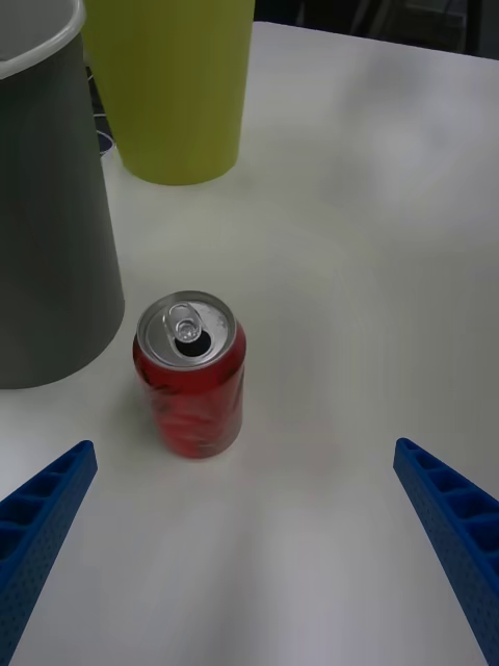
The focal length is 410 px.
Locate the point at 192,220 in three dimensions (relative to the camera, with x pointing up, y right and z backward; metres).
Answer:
(0.133, -0.063, -0.470)

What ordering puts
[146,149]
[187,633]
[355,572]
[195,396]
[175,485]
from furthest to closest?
[146,149], [175,485], [355,572], [187,633], [195,396]

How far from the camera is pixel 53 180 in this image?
8.84 inches

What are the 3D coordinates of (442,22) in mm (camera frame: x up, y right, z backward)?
(2021, 1256, -2618)

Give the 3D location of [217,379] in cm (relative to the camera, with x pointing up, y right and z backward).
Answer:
(-2.3, -1.6, -21.8)

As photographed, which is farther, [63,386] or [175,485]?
[63,386]

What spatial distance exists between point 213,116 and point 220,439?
0.357 meters

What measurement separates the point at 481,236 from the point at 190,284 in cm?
34.1

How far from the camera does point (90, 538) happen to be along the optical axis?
270mm

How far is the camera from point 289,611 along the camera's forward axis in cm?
25.0

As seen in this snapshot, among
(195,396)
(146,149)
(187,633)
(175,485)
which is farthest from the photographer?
(146,149)

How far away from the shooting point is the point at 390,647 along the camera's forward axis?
9.48 inches

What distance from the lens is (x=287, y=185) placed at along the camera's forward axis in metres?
0.517

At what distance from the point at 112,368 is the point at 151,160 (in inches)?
10.62

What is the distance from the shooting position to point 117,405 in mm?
328

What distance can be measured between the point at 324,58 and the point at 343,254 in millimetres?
549

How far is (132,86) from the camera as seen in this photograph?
40.4cm

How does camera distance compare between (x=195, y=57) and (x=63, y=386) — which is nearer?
(x=63, y=386)

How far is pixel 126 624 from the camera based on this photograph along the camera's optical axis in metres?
0.243

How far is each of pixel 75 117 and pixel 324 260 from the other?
0.281m

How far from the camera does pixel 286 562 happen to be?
0.265 m

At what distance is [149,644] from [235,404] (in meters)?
0.148

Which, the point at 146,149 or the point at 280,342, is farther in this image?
the point at 146,149
